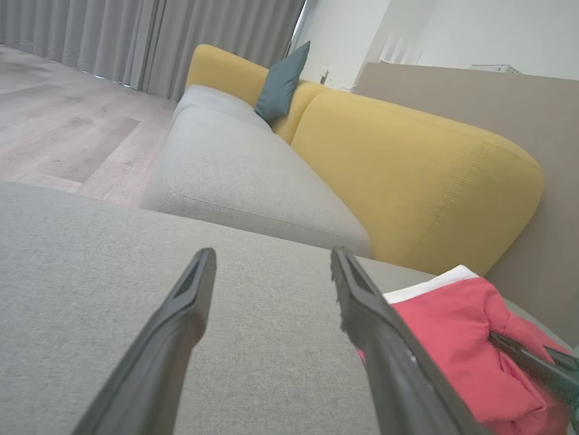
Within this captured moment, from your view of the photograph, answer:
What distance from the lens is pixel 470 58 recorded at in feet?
4.815

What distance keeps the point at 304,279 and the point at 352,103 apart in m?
1.017

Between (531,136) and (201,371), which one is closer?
(201,371)

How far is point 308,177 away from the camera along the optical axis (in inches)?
38.82

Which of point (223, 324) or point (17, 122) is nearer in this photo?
point (223, 324)

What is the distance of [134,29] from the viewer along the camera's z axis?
9.783 ft

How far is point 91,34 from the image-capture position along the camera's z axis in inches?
114.41

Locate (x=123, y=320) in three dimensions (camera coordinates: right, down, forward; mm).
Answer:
(-134, 83, 225)

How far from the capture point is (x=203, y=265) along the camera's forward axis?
9.3cm

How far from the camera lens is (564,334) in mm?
716

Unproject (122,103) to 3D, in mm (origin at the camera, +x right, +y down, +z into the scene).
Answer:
(-1395, -955, 2400)

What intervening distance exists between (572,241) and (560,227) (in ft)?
0.143

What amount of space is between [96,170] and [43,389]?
4.224 feet

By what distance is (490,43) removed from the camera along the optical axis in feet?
4.540

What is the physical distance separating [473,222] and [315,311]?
22.34 inches

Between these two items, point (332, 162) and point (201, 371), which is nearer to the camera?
point (201, 371)

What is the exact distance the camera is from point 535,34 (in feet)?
3.916

